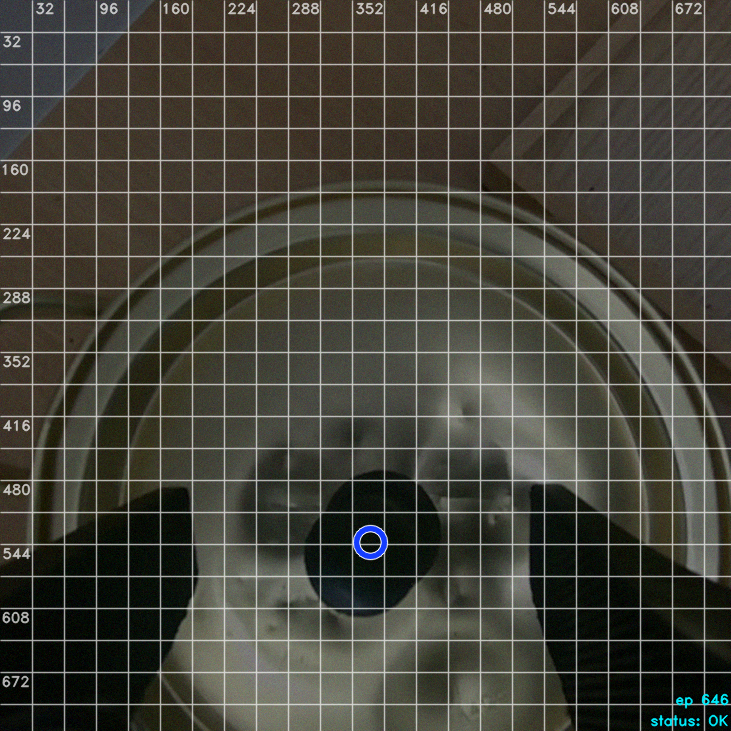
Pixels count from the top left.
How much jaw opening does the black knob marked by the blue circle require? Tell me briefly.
About 2.5 cm across.
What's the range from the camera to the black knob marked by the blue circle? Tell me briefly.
Maybe 11.4 cm.
